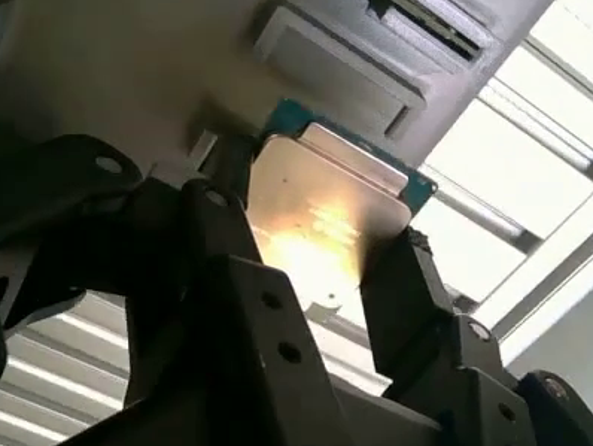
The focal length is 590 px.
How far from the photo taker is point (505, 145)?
222mm

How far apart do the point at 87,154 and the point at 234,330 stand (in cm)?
5.0

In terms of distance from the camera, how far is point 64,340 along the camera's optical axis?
27.0 cm

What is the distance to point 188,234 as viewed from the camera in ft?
0.345

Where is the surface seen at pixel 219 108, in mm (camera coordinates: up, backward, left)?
(40, -205, 27)

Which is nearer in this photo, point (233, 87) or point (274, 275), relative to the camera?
point (274, 275)

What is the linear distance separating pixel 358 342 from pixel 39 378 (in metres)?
0.154

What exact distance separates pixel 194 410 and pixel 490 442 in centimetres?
4.1

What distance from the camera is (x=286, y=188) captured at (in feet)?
0.459

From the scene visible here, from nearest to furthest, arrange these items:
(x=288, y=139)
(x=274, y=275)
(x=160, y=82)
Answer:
(x=274, y=275) < (x=288, y=139) < (x=160, y=82)

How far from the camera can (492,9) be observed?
0.187 metres

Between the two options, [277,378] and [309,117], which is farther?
[309,117]

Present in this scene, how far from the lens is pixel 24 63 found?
196 mm

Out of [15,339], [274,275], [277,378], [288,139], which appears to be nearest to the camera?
[277,378]

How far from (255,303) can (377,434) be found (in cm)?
2.5

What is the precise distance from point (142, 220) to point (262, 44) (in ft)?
0.313

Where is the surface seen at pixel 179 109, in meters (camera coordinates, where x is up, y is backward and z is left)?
(0.039, -0.205, 0.041)

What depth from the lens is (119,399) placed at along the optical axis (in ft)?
0.950

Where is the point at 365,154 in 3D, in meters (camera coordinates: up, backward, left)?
(0.016, -0.139, -0.016)

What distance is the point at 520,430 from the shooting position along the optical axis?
0.291 feet

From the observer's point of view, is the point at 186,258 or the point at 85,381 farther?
the point at 85,381

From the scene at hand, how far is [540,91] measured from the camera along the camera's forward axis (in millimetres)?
212

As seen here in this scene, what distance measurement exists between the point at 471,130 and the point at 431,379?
0.131 m
